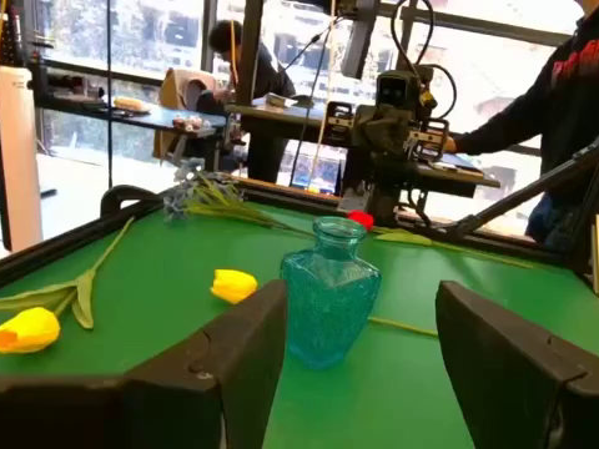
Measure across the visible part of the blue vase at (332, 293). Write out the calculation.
True size ~ 13.0 cm
Opposite edges: (324, 217), (339, 359)
Apparent size = sqrt((339 - 324)**2 + (359 - 217)**2) = 143 px
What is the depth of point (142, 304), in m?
0.413
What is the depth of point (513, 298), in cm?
58.5
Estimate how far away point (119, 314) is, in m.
0.391
